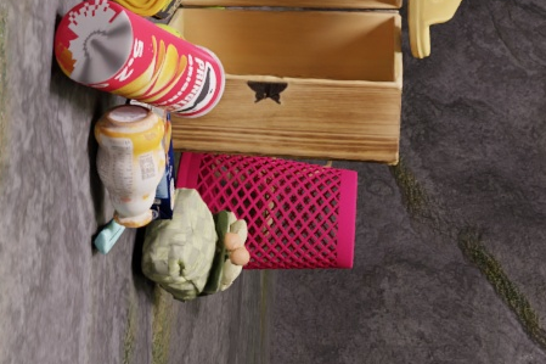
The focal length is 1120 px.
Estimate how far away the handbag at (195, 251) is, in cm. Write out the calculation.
Endpoints: (233, 212), (171, 295)
Actual span ≈ 11.8 cm
Span in pixels = √((233 − 171)² + (295 − 212)²) = 104 px
Depth = focal length × actual span / span in pixels = 1120 × 11.8 / 104 = 127.1 cm
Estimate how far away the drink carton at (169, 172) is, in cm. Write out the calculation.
Endpoints: (141, 102), (167, 218)
Actual span ≈ 12.2 cm
Span in pixels = √((167 − 141)² + (218 − 102)²) = 119 px
Depth = focal length × actual span / span in pixels = 1120 × 12.2 / 119 = 114.8 cm
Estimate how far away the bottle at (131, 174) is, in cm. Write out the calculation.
Endpoints: (139, 104), (123, 226)
Actual span ≈ 11.1 cm
Span in pixels = √((139 − 123)² + (226 − 104)²) = 123 px
Depth = focal length × actual span / span in pixels = 1120 × 11.1 / 123 = 101.1 cm
